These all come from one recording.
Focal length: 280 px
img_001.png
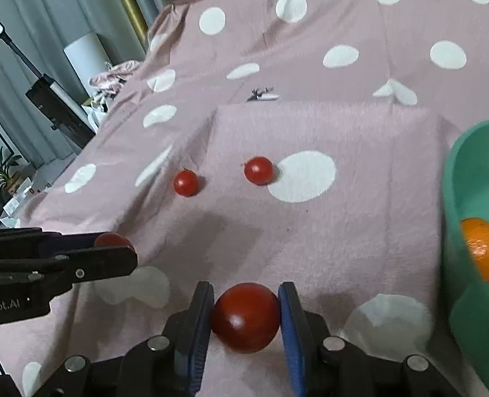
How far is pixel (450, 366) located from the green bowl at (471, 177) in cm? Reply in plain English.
A string stretched from pixel (450, 366) to the green bowl at (471, 177) would measure 13.1 cm.
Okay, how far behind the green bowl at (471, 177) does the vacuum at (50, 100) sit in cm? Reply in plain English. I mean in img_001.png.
The distance from the camera to the vacuum at (50, 100) exceeds that to the green bowl at (471, 177) by 93.7 cm.
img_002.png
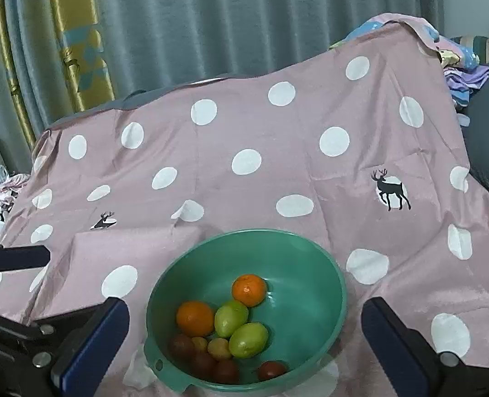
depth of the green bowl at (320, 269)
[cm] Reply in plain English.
From the viewpoint of this photo, the green bowl at (320, 269) is 29.9 cm away.
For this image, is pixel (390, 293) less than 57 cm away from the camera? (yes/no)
Yes
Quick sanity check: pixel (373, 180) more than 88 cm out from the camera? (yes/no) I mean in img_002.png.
No
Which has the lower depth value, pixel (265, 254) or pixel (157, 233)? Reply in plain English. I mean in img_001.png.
Between pixel (157, 233) and pixel (265, 254), the nearer to the camera turns out to be pixel (265, 254).
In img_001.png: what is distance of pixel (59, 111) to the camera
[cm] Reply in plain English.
From where the picture was taken, pixel (59, 111) is about 115.1 cm away.
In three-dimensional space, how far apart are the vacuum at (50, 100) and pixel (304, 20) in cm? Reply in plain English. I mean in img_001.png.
The vacuum at (50, 100) and pixel (304, 20) sit about 124.4 cm from each other.
